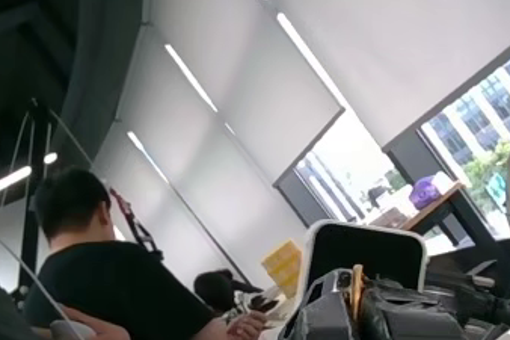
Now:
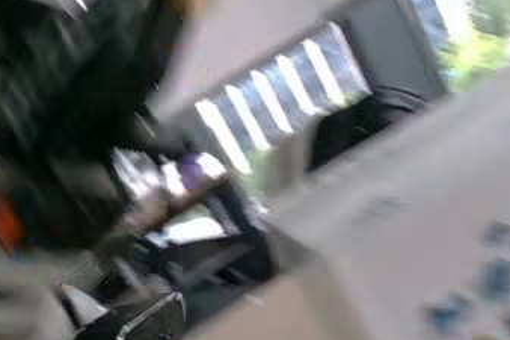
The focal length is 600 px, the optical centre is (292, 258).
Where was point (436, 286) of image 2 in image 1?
out of view
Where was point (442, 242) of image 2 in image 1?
out of view
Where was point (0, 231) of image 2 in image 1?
hidden
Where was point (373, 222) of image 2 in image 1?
out of view
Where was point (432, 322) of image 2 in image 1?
out of view
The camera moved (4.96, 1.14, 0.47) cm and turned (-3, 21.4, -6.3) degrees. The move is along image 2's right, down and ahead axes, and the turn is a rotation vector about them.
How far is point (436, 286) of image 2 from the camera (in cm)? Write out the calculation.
Same point in image 1: out of view, so can't triangulate
Estimated depth: about 20.2 cm
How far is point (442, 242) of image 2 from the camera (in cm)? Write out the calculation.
Same point in image 1: out of view, so can't triangulate
Estimated depth: about 20.1 cm
